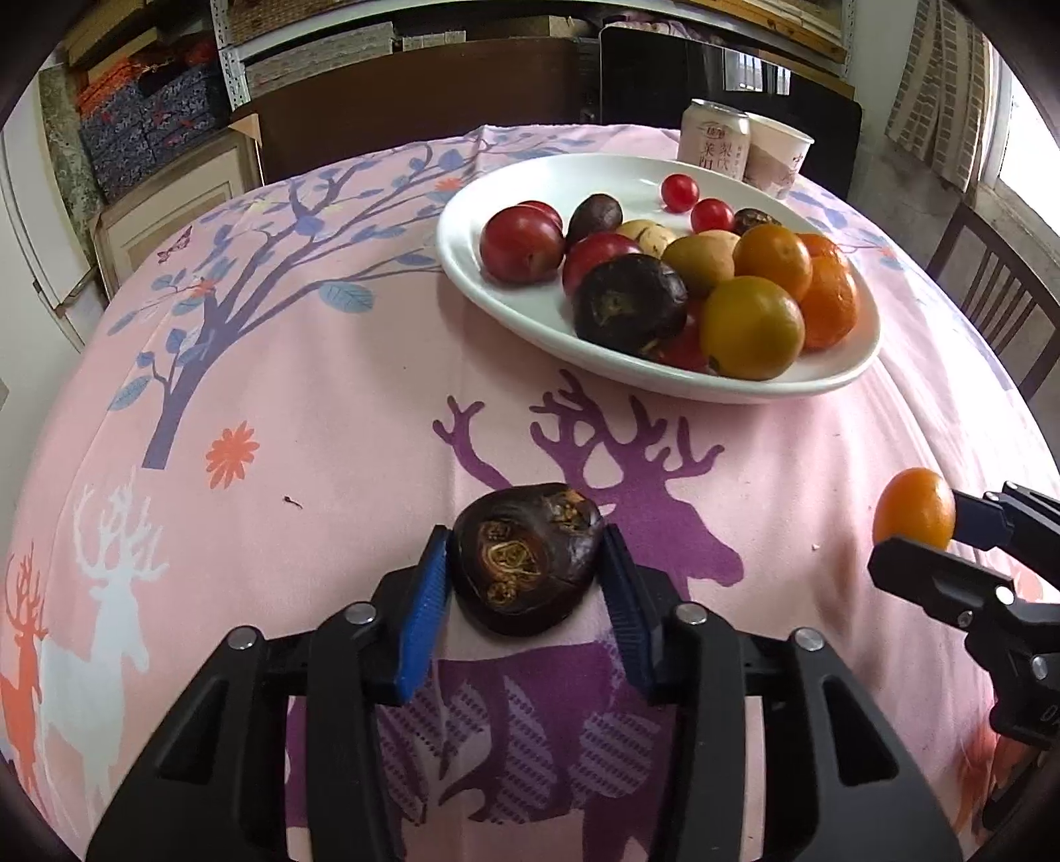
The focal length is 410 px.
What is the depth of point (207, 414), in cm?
16.2
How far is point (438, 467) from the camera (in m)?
0.144
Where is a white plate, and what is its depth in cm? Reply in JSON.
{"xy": [627, 172], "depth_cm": 26.4}
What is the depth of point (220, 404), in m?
0.166
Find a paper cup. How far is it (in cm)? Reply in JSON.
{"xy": [778, 148], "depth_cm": 24.1}
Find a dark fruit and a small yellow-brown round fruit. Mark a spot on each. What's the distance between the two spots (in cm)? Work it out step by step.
Dark fruit: pixel (521, 546), depth ≈ 10.6 cm
Small yellow-brown round fruit: pixel (752, 330), depth ≈ 10.9 cm
Offset across the image ≈ 9.5 cm
Depth offset = 10.9 − 10.6 = 0.3 cm
Distance = √(offset across the image² + depth offset²) = √(9.5² + 0.3²) = 9.5 cm
